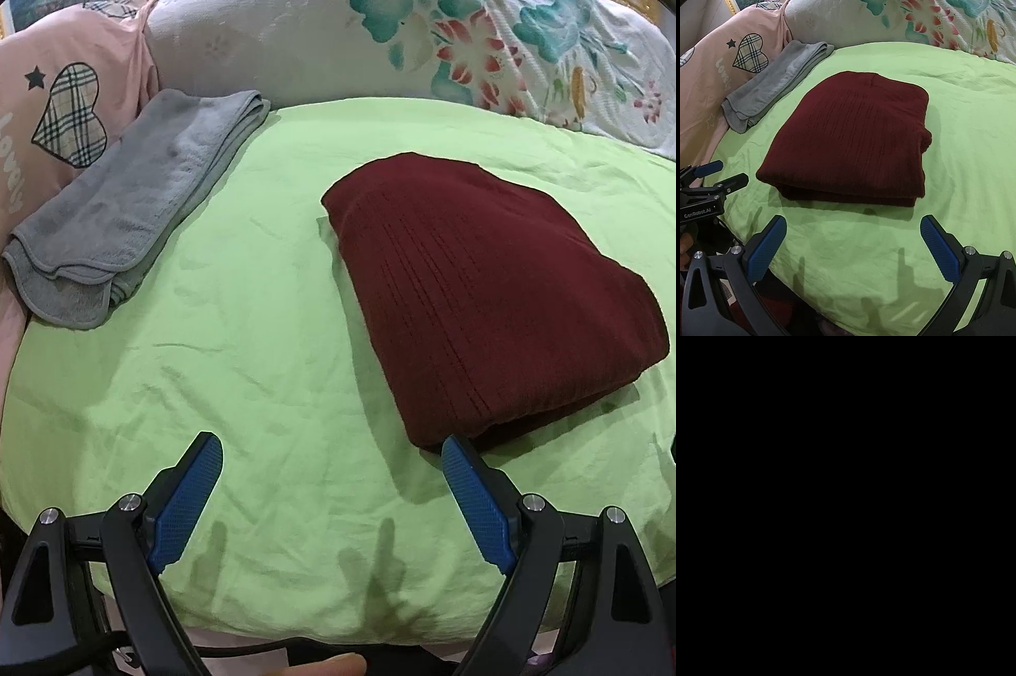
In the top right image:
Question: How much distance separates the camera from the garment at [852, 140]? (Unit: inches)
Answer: Looks like 7.0 in.

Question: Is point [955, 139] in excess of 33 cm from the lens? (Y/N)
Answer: N

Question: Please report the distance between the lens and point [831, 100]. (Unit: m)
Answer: Somewhere near 0.224 m.

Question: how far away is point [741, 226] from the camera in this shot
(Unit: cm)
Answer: It's roughly 23.2 cm from the lens.

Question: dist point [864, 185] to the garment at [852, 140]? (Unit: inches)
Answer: My estimate is 2.2 in.

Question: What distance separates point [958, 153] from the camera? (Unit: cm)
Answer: The depth is 19.2 cm.

